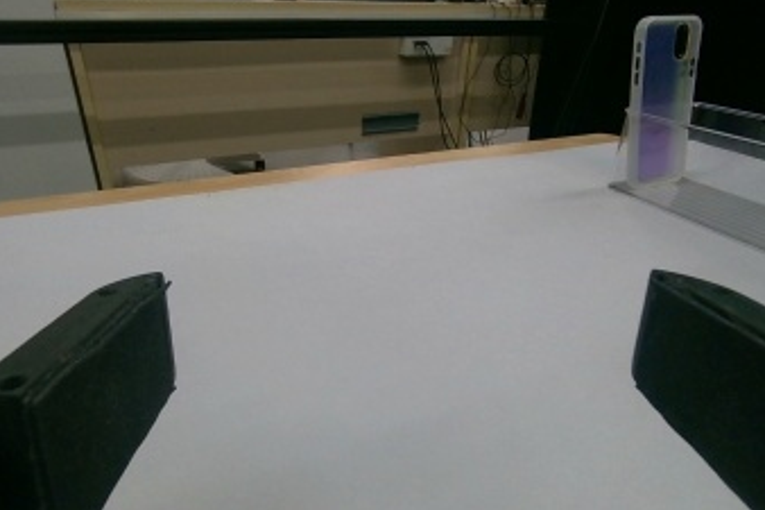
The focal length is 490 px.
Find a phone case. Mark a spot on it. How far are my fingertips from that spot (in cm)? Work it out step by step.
Where the fingertips would meet: at (391, 293), depth ≈ 11.4 cm
Phone case: at (664, 57), depth ≈ 42.7 cm
Ahead = object depth - fingertip depth = 42.7 - 11.4 = 31.3 cm
Right of the fingertips ≈ 26.6 cm
Down from the fingertips ≈ -18.5 cm
Straight-line distance = √(ahead² + right² + down²) = √(31.3² + 26.6² + (-18.5)²) = 45.0 cm
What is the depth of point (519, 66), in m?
1.738
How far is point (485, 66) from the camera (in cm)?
168.7
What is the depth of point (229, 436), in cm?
20.2
